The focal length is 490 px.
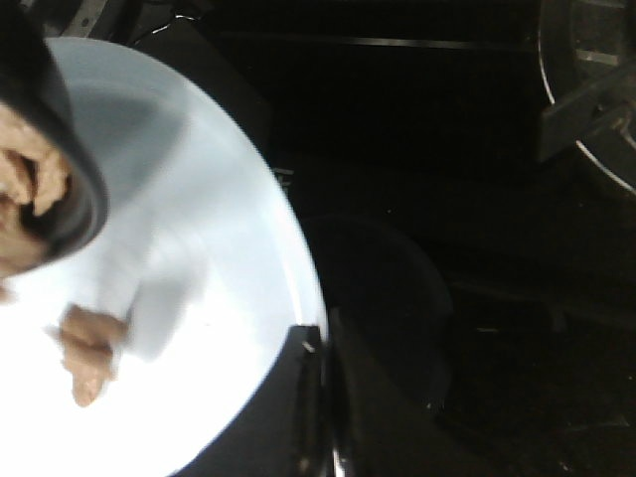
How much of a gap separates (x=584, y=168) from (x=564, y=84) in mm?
36

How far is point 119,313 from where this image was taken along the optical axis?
15.6 cm

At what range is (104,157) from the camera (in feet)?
0.439

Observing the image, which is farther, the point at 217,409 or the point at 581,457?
the point at 581,457

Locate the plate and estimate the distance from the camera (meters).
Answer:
(199, 248), 0.143 meters

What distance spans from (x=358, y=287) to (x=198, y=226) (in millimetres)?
114

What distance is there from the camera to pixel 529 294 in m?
0.206

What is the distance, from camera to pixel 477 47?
0.766ft

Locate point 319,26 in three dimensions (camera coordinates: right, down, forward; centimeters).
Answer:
(0.2, -10.9, 26.8)

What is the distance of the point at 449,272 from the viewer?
0.721ft

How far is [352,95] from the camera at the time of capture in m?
0.253

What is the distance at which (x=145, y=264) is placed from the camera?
149 mm

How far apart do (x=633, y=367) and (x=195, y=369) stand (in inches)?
6.42

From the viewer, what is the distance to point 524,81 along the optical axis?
0.732ft

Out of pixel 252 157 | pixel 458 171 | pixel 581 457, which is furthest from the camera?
pixel 458 171

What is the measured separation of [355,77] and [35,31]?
0.169m

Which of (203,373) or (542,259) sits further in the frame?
(542,259)

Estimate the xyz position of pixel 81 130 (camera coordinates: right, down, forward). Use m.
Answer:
(-0.062, -0.026, 0.131)
